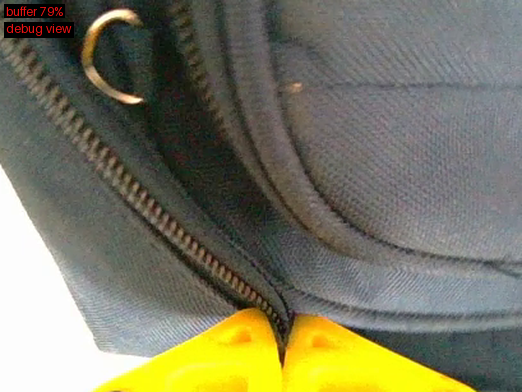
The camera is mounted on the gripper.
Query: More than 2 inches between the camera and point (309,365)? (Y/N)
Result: Y
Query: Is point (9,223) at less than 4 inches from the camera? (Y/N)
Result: N
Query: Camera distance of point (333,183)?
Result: approximately 3.4 inches
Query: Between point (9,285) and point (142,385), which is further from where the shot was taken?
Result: point (9,285)
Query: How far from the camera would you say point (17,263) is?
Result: approximately 6.4 inches
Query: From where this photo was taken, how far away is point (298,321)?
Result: approximately 3.5 inches
